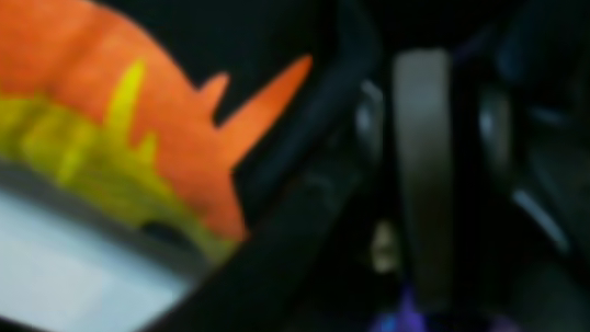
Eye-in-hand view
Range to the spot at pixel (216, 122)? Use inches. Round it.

4 inches

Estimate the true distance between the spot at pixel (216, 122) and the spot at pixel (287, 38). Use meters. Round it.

0.02 meters

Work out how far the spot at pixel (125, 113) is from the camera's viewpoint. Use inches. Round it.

5 inches

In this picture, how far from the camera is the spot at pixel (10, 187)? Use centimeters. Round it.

17 centimeters

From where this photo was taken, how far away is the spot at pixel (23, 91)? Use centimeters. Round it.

13 centimeters

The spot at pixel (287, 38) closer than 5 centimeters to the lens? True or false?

false

